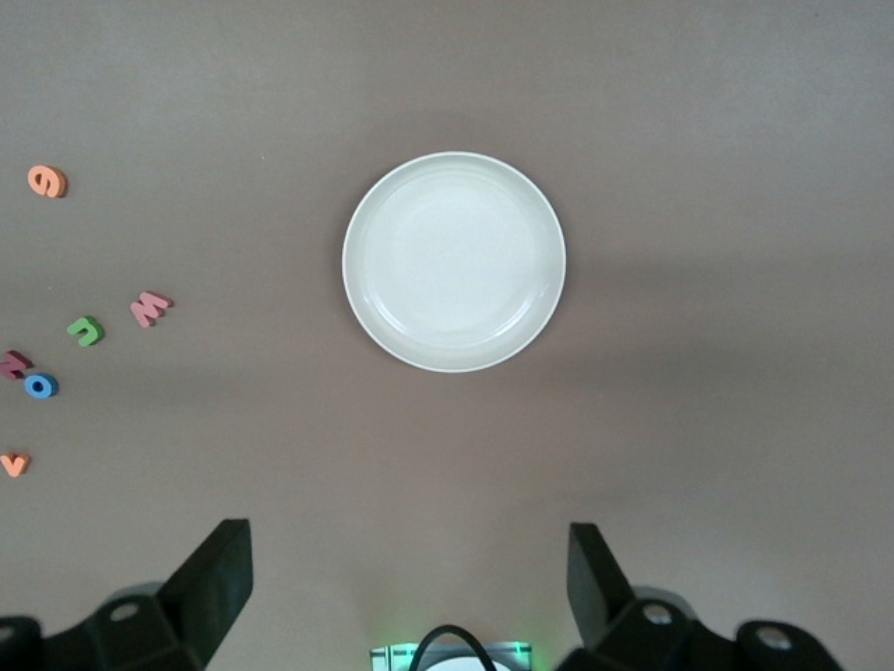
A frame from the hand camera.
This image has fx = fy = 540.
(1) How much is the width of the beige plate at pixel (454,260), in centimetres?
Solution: 20.0 centimetres.
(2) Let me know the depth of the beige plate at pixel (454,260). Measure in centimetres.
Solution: 49.6 centimetres.
